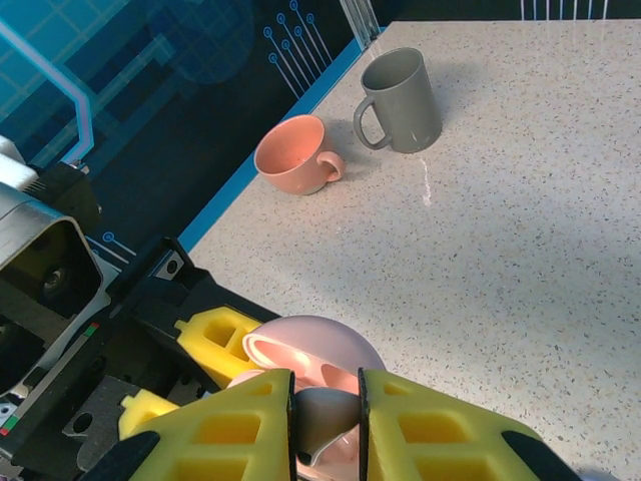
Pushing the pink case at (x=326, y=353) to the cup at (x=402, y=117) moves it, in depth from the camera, farther
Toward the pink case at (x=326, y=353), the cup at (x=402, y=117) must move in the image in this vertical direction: down.
